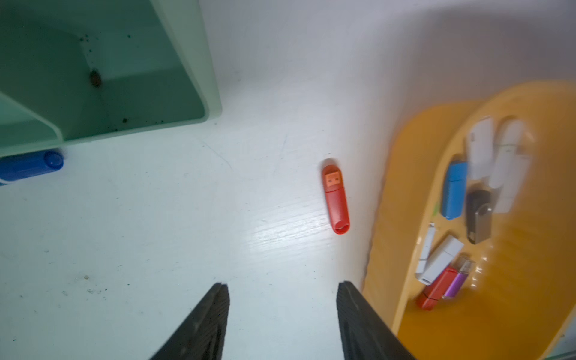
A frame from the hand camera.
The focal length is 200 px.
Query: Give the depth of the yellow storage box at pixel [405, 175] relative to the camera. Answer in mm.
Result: 150 mm.
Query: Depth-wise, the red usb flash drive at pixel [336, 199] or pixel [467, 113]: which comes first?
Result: Pixel [467, 113].
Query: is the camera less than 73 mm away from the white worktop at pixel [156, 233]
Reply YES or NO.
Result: NO.
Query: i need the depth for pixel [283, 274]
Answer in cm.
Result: 20.8 cm.
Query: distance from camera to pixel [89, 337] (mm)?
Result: 208 mm.
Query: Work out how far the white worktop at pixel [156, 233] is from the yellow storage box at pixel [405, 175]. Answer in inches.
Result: 8.4 in.
